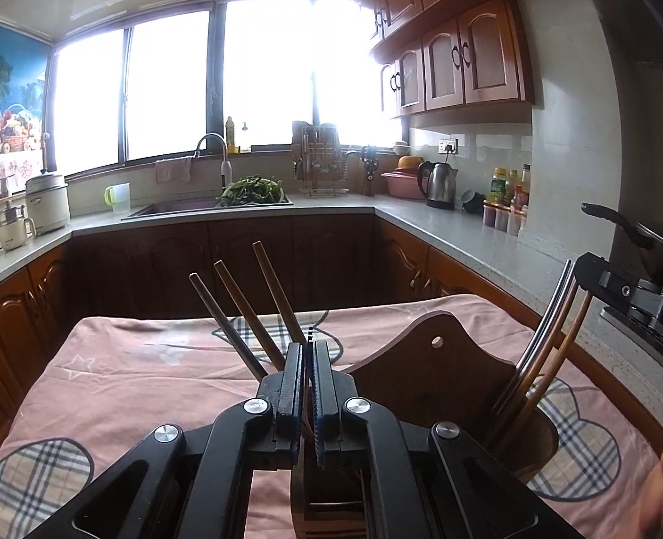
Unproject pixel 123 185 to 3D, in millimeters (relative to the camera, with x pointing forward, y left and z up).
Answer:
(1247, 1122, 471)

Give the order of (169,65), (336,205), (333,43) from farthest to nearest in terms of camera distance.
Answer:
(333,43)
(169,65)
(336,205)

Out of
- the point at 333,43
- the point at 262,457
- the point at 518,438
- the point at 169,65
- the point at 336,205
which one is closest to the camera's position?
the point at 262,457

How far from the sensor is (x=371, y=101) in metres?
1.724

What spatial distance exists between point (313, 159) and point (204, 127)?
807 millimetres

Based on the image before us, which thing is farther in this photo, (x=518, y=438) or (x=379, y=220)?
(x=379, y=220)

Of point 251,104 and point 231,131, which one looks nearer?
point 231,131

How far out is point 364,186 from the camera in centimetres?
160.7

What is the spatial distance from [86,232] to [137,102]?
1093 mm

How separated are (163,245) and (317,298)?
0.739 meters

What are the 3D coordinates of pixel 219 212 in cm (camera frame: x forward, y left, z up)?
(111.4, 45.4, 23.7)

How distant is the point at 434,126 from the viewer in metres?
1.591

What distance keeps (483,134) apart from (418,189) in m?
0.474

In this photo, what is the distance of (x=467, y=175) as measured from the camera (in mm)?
1355

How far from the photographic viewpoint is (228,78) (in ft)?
5.022

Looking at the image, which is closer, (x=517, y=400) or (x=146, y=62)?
(x=517, y=400)

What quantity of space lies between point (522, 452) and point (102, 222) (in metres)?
1.558

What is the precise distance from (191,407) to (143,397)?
0.068 m

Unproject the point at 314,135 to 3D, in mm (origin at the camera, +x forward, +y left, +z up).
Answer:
(1458, 81, 725)

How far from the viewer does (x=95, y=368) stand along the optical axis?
11.68 inches

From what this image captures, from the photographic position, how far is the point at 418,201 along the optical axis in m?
1.492

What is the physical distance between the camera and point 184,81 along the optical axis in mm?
1455

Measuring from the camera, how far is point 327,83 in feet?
5.576
